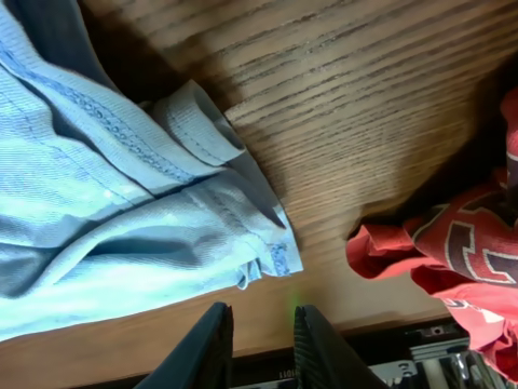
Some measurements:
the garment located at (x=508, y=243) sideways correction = 76 millimetres to the right
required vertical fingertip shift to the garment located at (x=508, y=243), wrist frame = 12 millimetres up
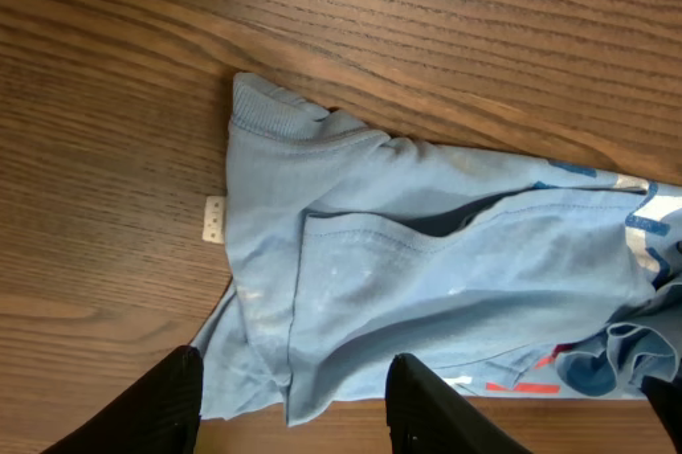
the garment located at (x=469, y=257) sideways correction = 91 millimetres to the right
